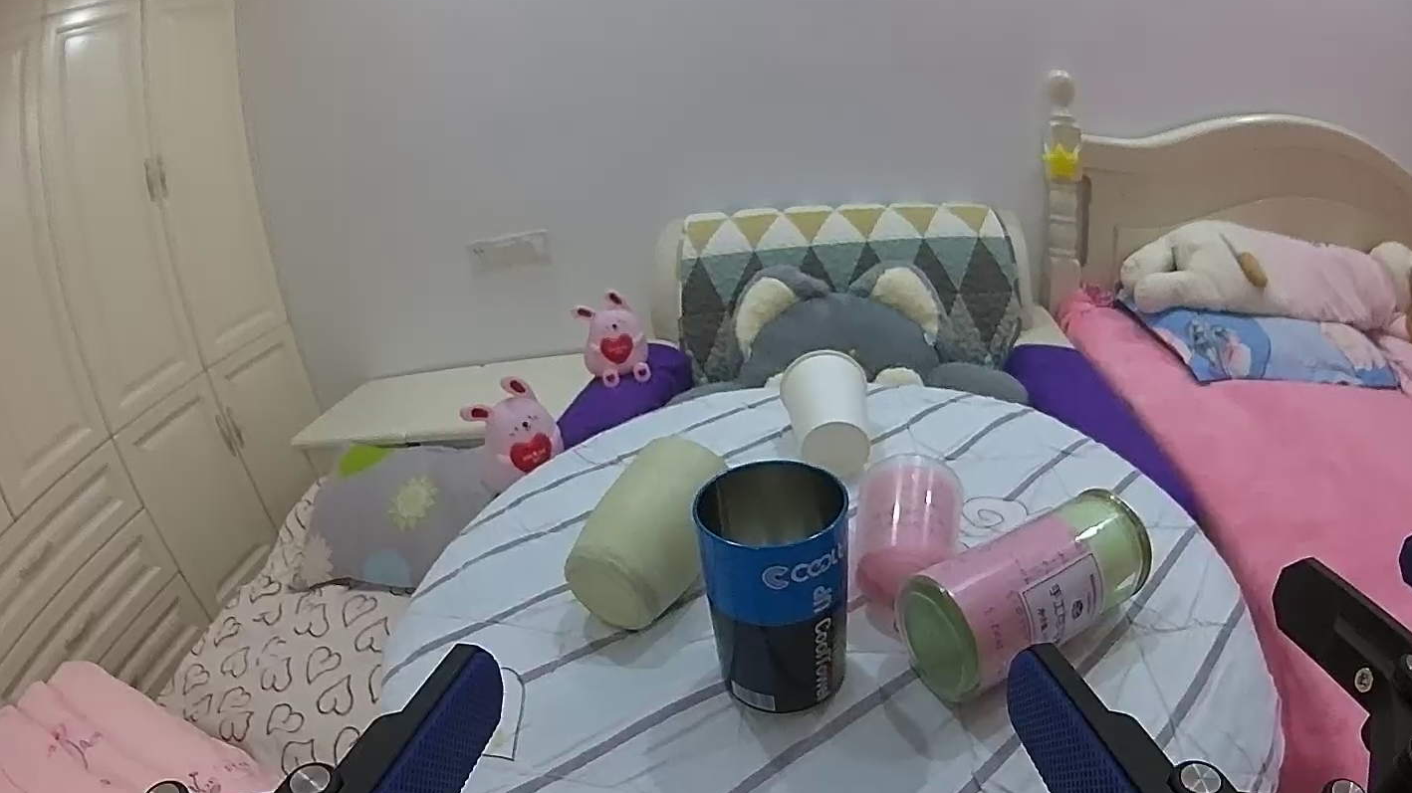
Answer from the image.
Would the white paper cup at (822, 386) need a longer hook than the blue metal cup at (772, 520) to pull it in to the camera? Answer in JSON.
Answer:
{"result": "yes"}
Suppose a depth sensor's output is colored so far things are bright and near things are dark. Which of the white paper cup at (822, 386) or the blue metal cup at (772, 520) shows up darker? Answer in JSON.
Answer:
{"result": "the blue metal cup"}
